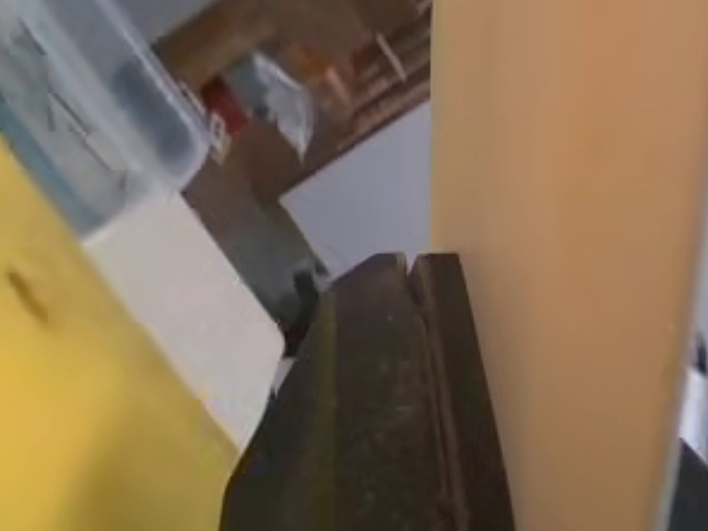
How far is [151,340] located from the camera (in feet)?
1.565

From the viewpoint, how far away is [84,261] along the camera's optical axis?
1.515 feet

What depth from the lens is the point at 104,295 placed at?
0.459 meters

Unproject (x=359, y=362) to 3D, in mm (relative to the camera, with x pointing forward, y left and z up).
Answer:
(70, 0, -7)

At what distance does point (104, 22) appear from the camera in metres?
0.581

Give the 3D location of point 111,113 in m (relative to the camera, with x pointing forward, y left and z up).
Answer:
(0.503, 0.129, 0.081)

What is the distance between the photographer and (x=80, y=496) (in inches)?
13.49

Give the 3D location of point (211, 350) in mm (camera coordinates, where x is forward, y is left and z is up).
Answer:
(561, 83, -49)

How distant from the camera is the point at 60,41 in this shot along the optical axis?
49.2 centimetres

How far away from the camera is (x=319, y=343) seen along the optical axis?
0.073 m

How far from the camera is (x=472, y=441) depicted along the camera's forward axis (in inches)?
2.55

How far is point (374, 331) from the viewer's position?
2.87 inches
